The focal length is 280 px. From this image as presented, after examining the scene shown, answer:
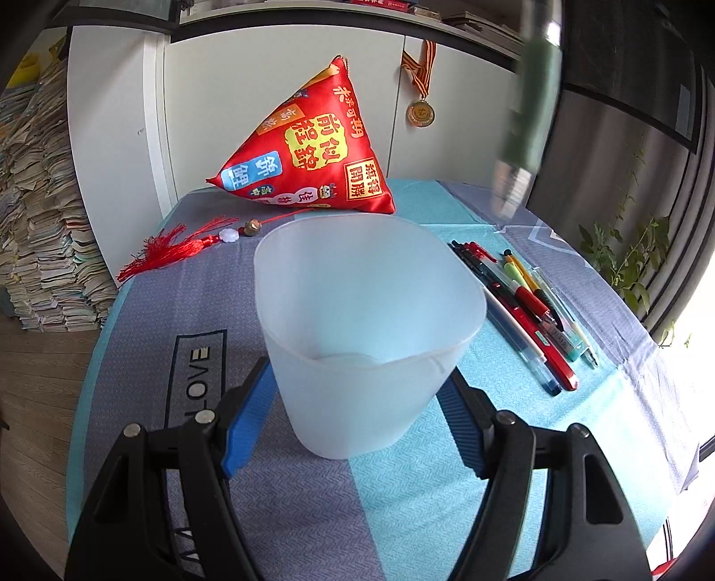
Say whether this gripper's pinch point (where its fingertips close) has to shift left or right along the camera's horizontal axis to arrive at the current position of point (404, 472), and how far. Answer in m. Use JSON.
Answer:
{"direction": "right", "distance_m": 0.023}

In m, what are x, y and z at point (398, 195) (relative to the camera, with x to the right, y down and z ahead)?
(0.057, -0.141, 0.379)

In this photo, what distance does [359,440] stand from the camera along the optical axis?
9.8 centimetres

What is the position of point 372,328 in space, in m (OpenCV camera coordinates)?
(0.007, 0.019, 0.140)

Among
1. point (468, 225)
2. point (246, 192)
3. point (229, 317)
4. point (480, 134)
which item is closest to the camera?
point (229, 317)

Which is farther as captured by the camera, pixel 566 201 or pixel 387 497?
pixel 566 201

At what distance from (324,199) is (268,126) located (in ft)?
0.335

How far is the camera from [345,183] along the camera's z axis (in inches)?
10.85

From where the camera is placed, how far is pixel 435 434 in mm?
133

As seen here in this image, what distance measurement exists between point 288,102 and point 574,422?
38.7cm

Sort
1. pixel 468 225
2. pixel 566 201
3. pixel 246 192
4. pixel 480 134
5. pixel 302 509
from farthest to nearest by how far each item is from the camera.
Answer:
pixel 566 201
pixel 480 134
pixel 468 225
pixel 246 192
pixel 302 509

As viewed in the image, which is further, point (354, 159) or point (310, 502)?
point (354, 159)

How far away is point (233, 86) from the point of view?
39.9cm

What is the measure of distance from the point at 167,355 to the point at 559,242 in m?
0.496

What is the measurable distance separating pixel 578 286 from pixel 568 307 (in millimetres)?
68

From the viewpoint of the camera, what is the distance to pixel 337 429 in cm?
8.5

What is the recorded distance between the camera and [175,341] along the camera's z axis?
0.156 m

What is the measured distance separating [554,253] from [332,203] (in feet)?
1.018

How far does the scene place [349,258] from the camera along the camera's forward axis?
0.114 m

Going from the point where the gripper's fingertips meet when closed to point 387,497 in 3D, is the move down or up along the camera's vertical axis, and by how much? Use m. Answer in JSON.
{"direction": "down", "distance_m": 0.064}

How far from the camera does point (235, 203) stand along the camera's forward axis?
31.9 cm

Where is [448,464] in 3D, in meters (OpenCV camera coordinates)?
(0.047, 0.091, 0.119)

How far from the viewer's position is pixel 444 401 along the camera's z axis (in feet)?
0.330

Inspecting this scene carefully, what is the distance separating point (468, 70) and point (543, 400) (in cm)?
71.4

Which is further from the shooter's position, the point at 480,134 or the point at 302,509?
the point at 480,134

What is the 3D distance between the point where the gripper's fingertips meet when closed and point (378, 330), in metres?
0.020

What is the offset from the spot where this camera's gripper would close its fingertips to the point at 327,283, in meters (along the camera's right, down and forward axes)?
(-0.013, -0.039, -0.013)
